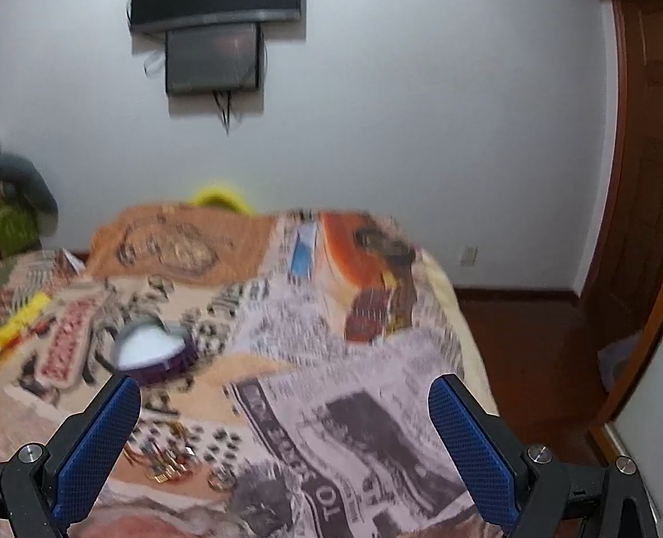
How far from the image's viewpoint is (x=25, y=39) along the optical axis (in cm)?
101.2

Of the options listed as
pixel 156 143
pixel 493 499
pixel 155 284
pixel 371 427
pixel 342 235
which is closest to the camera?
pixel 493 499

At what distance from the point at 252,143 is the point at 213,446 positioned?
54.39 inches

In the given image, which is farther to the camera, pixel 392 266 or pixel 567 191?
pixel 567 191

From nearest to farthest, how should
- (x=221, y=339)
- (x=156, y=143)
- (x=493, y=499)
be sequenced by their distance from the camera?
(x=493, y=499) → (x=221, y=339) → (x=156, y=143)

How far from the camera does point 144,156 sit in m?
1.394

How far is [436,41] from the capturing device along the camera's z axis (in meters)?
1.294

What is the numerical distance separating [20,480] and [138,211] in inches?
34.88

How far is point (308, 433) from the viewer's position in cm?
30.5

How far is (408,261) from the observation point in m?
0.769

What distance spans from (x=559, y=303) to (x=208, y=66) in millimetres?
2261

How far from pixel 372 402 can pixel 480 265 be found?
1608 mm

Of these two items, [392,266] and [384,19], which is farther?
[384,19]

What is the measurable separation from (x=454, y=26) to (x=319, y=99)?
2.419 feet

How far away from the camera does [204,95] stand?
4.328ft

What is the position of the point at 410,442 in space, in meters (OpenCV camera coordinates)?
(0.083, 0.170, 0.317)

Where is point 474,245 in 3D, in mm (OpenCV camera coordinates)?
(738, -122, 1724)

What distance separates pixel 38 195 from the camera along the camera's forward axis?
1278 mm

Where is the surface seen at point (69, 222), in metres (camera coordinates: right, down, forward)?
(-1.337, -0.256, 1.464)

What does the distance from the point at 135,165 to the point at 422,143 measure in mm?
1302

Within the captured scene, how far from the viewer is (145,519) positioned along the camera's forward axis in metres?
0.165

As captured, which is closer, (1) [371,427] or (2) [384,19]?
(1) [371,427]

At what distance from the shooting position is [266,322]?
0.464 m
